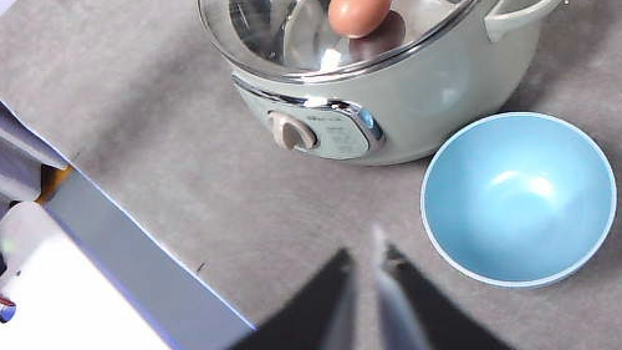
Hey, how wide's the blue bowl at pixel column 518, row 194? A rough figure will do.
About 12 centimetres.
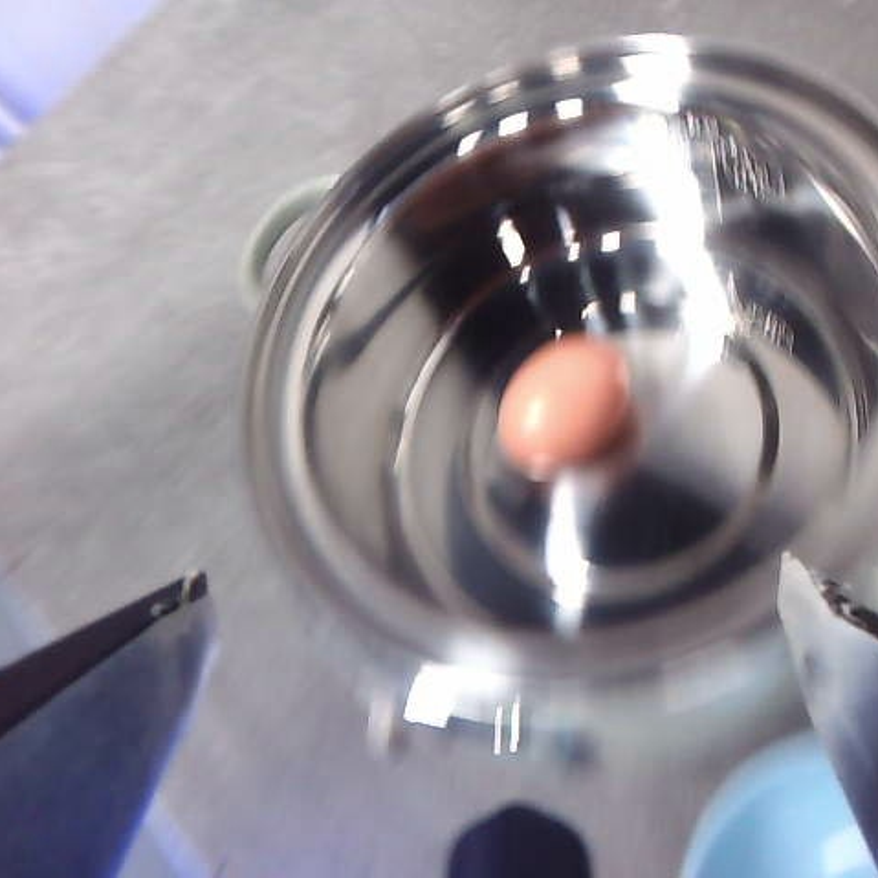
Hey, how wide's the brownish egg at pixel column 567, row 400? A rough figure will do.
About 5 centimetres.
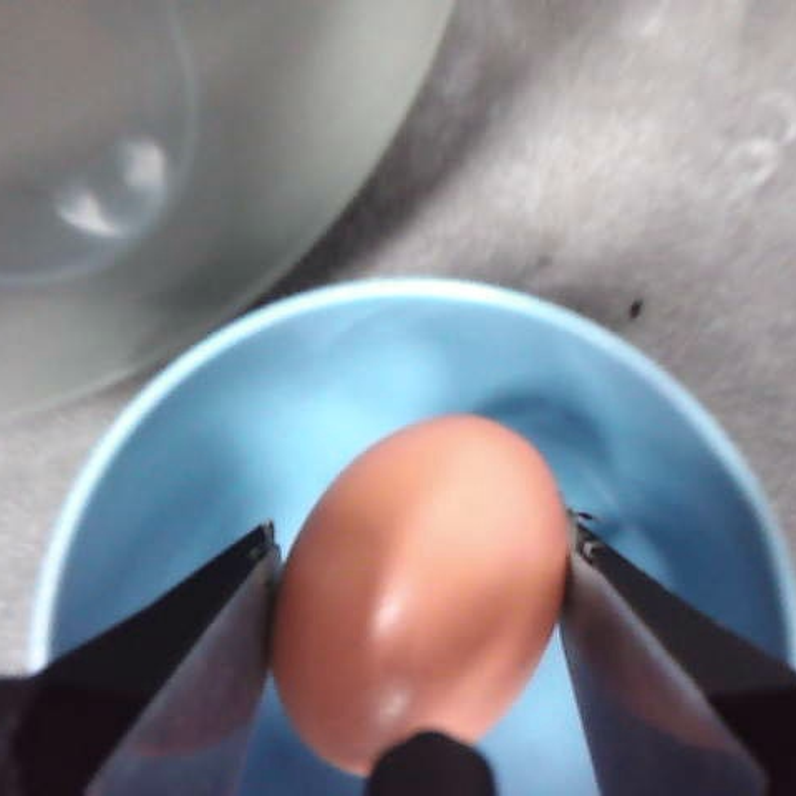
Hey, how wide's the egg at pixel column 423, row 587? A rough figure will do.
About 4 centimetres.
